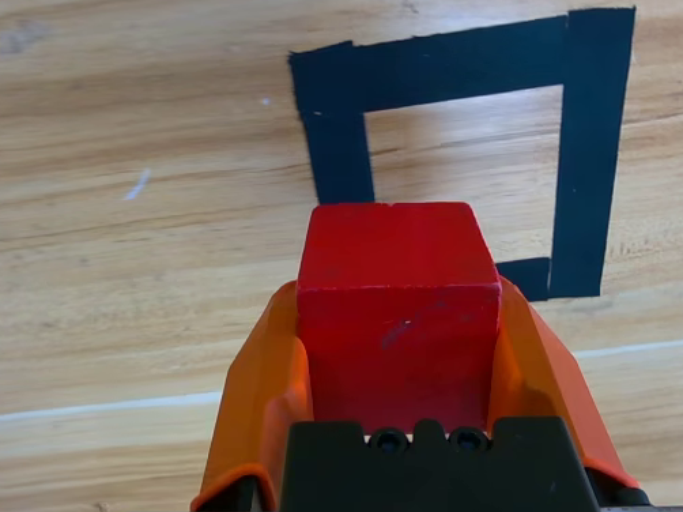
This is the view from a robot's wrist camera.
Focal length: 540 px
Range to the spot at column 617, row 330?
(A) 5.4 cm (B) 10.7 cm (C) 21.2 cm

C

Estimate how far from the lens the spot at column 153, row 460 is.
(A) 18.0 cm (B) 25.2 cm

B

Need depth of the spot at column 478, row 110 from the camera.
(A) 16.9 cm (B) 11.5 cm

A

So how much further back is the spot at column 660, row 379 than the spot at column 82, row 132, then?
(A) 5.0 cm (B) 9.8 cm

A

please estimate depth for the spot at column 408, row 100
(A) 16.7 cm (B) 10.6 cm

A

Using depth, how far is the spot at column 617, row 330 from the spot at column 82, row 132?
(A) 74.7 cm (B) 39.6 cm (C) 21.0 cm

C

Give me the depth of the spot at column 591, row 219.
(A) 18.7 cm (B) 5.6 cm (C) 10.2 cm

A

